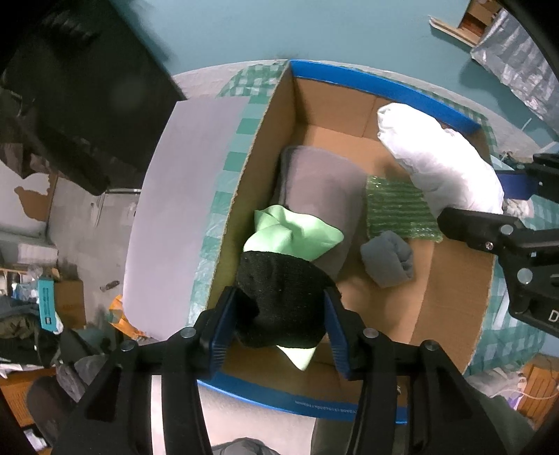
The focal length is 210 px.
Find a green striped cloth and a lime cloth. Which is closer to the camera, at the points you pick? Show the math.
Green striped cloth: pixel (397, 207), depth ≈ 22.6 cm
Lime cloth: pixel (301, 236), depth ≈ 19.1 cm
Depths: 19.1 < 22.6
Closer: lime cloth
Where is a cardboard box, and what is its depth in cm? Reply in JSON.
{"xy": [325, 106], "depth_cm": 22.3}
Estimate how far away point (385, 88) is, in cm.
15.8
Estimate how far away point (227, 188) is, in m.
0.270
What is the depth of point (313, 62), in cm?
15.9
